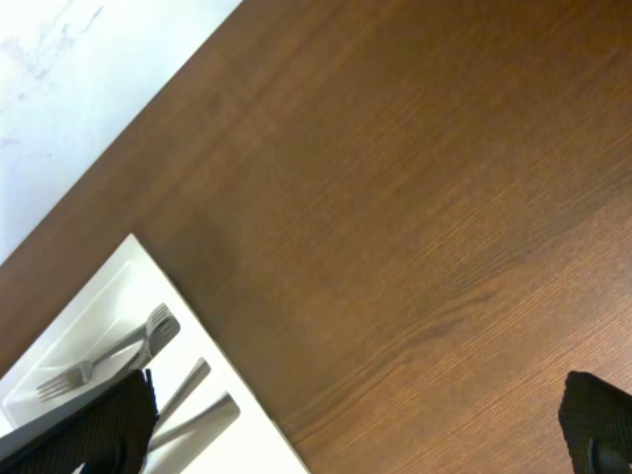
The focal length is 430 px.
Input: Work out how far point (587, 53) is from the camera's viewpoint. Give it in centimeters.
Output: Approx. 35.5 cm.
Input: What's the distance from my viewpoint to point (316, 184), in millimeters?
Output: Approx. 442 mm.
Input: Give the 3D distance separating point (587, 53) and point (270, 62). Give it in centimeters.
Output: Approx. 31.4 cm.
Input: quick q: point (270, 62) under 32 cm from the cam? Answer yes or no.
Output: No.
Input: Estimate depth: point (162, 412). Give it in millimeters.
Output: Approx. 482 mm.
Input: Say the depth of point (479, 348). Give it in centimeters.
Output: Approx. 37.1 cm.
